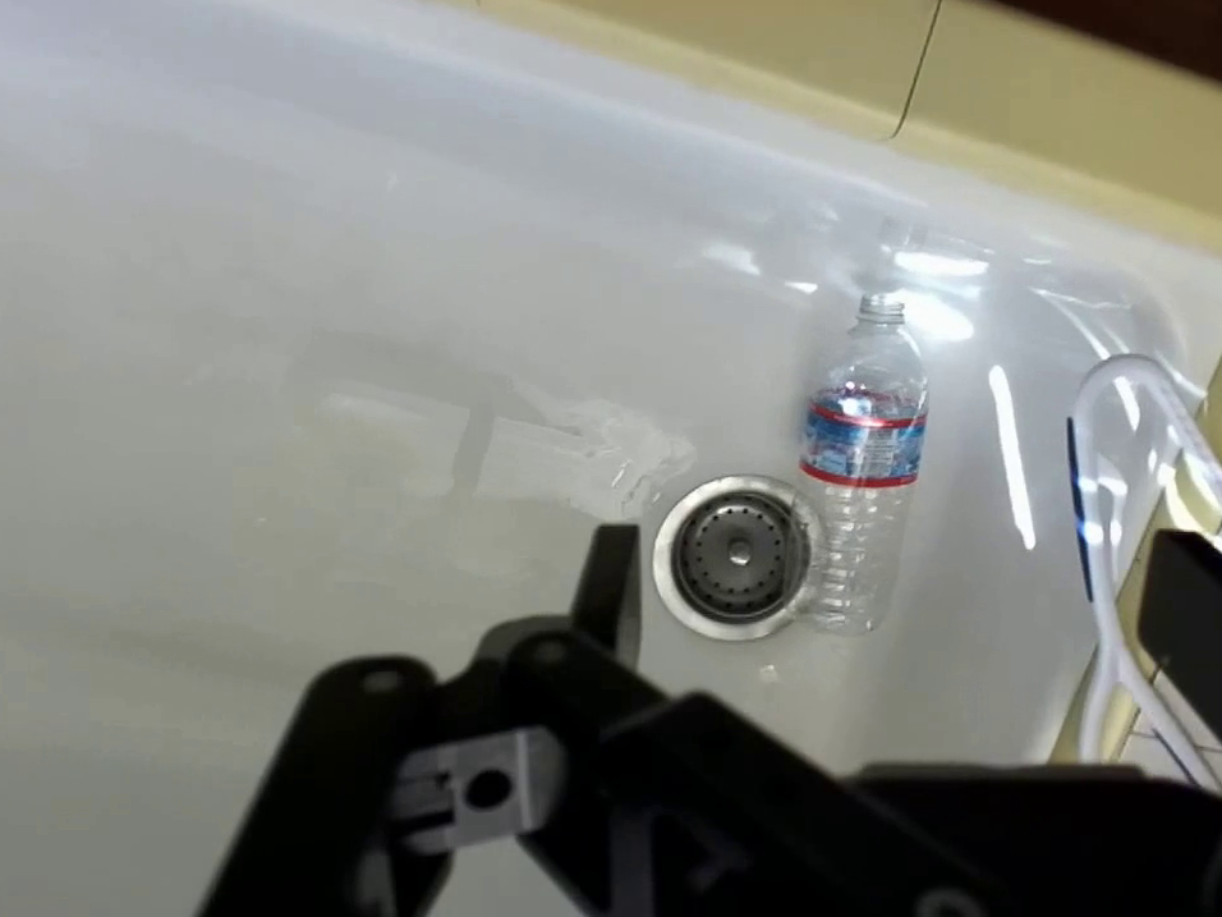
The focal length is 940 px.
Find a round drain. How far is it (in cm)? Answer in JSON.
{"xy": [734, 535], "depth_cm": 60.7}
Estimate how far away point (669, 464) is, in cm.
57.5
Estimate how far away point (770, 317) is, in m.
0.548
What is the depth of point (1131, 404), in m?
0.417
